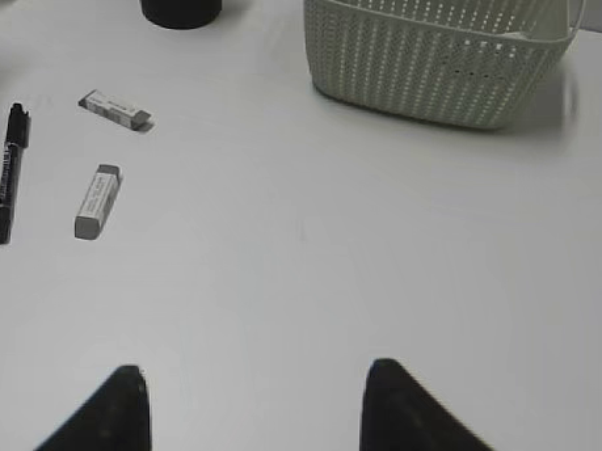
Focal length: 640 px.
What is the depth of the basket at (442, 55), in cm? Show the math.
Physical span ≈ 18.3 cm
Edge pixels: (308, 58), (559, 58)
Span in pixels = 559 − 308 = 251 px
Depth = focal length × physical span ÷ span in pixels = 640 × 18.3 ÷ 251 = 46.7 cm
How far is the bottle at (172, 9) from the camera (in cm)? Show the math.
Physical span ≈ 7.1 cm
Edge pixels: (142, 9), (220, 9)
Span in pixels = 220 − 142 = 78 px
Depth = focal length × physical span ÷ span in pixels = 640 × 7.1 ÷ 78 = 58.3 cm
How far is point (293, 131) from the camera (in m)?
0.51
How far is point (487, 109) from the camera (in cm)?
49.5
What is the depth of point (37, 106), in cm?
51.0
